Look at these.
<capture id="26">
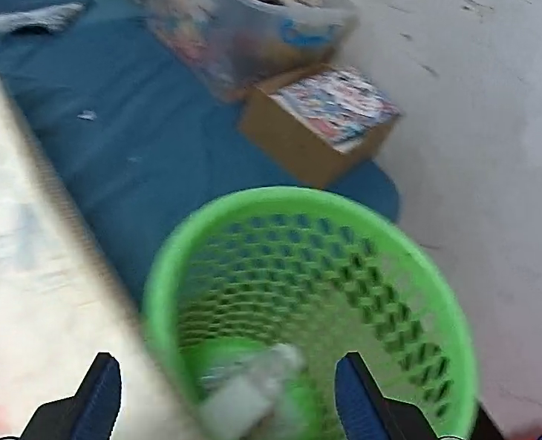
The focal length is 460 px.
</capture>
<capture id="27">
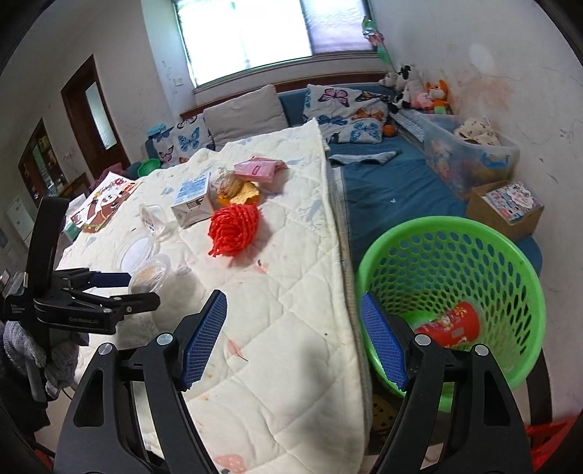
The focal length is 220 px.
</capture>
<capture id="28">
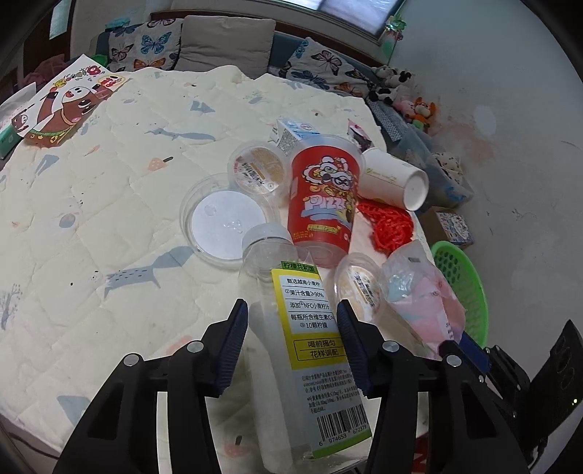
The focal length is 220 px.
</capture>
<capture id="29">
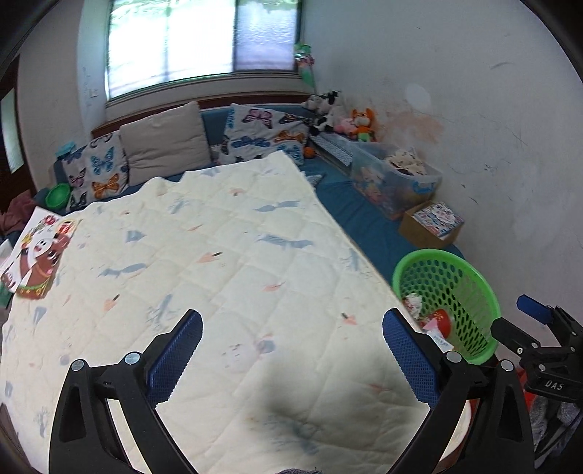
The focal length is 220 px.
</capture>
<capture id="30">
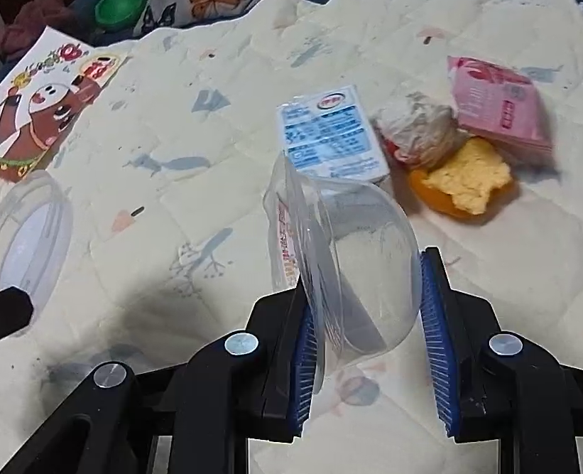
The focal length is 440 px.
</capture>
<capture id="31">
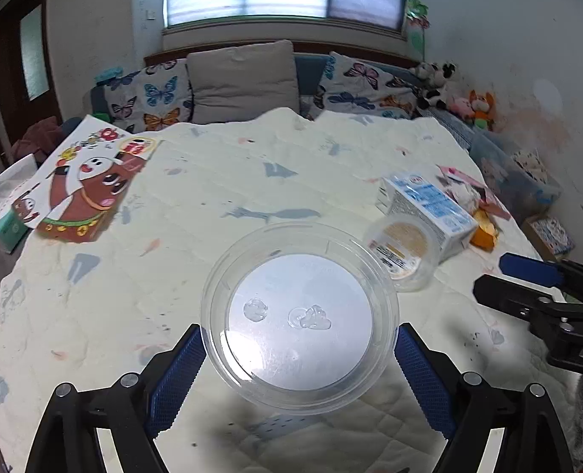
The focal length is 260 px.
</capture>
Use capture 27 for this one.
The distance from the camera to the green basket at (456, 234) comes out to 28.1 cm.
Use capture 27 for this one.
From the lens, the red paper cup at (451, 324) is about 26.7 cm away.
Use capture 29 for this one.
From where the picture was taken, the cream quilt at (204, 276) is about 30.5 cm away.
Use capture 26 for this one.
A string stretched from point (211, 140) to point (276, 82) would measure 18.0 cm.
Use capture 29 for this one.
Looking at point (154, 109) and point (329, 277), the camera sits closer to point (329, 277).
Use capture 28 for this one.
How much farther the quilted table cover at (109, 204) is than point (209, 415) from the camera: 4.8 cm.
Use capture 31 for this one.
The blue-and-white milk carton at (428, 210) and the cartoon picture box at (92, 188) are 44.3 cm apart.
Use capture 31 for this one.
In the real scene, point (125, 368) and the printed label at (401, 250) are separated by 25.3 cm, point to point.
